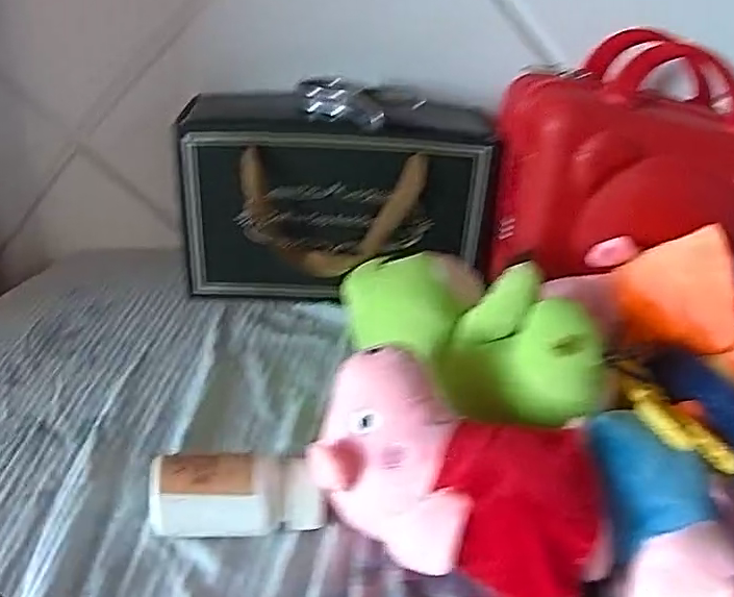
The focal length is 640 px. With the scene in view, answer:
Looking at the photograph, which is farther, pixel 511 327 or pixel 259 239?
pixel 259 239

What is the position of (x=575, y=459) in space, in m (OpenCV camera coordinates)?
(0.113, 0.081, 0.323)

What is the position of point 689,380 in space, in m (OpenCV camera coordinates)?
(0.230, 0.047, 0.412)

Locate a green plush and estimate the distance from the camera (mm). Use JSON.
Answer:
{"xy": [488, 344], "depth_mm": 409}

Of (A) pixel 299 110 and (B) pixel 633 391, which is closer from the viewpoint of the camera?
(B) pixel 633 391

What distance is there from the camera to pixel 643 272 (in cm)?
46.8

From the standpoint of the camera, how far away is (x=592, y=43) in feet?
1.929

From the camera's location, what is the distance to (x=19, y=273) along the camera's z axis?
683mm

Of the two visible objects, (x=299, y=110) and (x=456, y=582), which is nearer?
(x=456, y=582)

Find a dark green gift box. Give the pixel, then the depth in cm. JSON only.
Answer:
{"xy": [332, 219], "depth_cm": 55.7}

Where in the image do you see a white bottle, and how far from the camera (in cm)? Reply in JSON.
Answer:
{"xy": [228, 495], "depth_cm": 33.8}

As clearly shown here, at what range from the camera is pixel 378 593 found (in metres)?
0.333

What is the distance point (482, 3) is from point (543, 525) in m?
0.484

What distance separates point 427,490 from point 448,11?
458mm

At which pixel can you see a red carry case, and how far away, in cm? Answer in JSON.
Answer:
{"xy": [634, 177], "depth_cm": 48.9}

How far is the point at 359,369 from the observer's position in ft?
1.191

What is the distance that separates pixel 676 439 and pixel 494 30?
0.421 meters

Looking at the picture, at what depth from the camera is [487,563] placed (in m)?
0.307

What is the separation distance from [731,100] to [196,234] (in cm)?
50.4

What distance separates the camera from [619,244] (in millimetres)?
487

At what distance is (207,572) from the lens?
1.092ft
